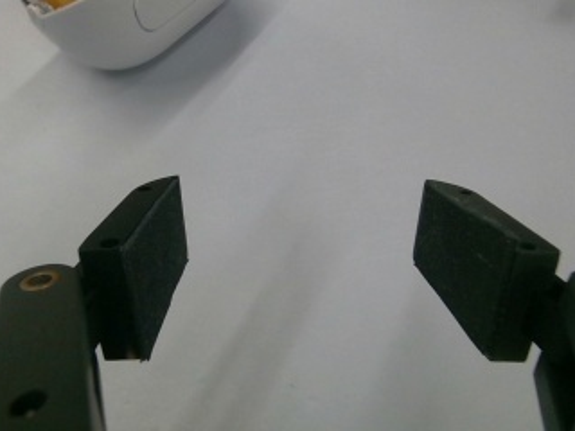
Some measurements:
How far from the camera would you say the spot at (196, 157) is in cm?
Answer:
19.9
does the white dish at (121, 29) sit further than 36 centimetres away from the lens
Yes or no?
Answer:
No.
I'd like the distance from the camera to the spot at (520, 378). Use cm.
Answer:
16.0
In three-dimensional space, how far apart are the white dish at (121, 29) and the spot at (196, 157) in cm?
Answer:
6.8
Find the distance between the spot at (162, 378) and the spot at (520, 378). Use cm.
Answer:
14.5
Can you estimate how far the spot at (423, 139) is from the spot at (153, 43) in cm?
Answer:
15.0
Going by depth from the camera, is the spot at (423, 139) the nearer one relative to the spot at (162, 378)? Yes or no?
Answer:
No.
